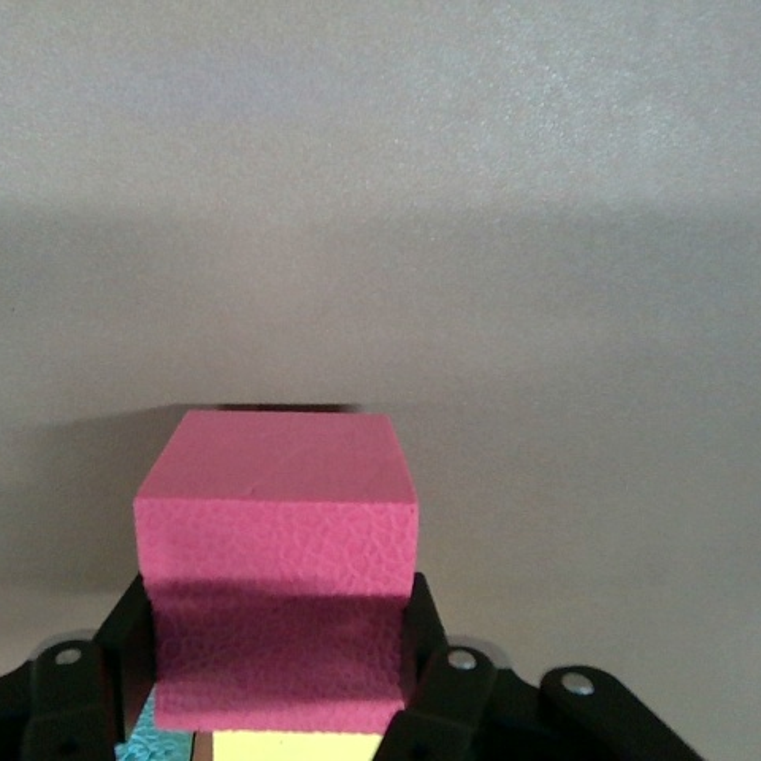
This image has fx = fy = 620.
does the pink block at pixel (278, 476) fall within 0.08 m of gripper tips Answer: yes
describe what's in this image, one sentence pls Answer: A black gripper has its fingers on either side of a textured pink block against a plain grey surface, with bits of yellow and blue visible at the bottom edge.
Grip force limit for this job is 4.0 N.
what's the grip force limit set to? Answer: 4.0 N
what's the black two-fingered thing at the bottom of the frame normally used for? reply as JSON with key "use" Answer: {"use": "gripping and holding objects"}
